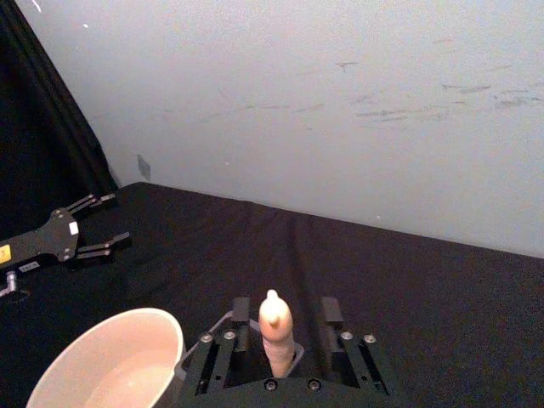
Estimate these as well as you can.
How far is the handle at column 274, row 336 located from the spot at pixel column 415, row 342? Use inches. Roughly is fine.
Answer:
8 in
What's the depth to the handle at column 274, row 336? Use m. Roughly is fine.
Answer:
0.15 m
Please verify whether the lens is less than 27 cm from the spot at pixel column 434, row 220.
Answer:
no
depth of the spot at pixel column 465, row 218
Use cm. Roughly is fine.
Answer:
38 cm
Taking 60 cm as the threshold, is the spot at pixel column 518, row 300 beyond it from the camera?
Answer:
no
